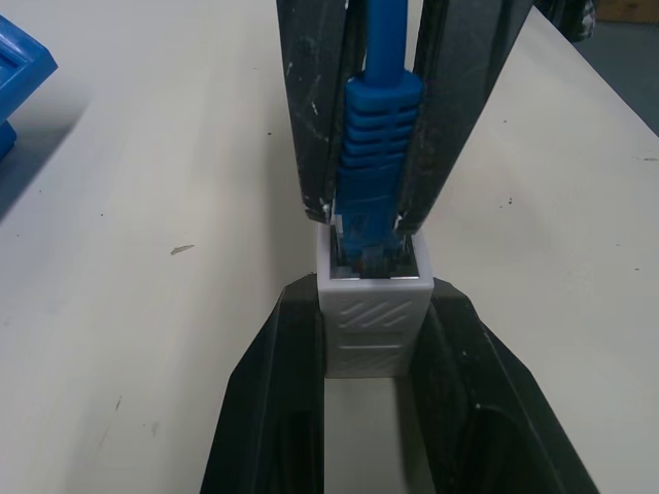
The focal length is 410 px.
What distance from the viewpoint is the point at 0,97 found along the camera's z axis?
5.05 inches

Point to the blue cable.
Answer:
[380, 134]

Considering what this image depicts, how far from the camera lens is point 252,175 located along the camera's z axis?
146mm

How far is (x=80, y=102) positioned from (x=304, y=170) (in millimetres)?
170

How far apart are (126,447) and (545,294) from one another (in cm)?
10.9

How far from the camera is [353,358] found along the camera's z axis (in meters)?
0.086

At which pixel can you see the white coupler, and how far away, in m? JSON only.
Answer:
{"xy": [374, 293], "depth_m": 0.072}

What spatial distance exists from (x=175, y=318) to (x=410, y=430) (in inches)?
2.54

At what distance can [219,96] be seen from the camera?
18.4 cm

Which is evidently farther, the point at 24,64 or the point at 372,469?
the point at 24,64

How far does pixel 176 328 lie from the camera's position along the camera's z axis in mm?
105

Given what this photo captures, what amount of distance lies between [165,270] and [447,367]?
86 mm

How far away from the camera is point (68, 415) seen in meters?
0.092

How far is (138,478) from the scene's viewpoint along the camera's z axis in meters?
0.083

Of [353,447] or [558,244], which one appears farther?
[558,244]

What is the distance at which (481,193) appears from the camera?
0.445 ft

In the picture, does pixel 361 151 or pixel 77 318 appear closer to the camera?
pixel 361 151

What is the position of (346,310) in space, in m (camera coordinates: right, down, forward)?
(0.003, 0.011, 0.075)

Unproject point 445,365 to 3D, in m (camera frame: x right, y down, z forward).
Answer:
(0.019, 0.019, 0.065)
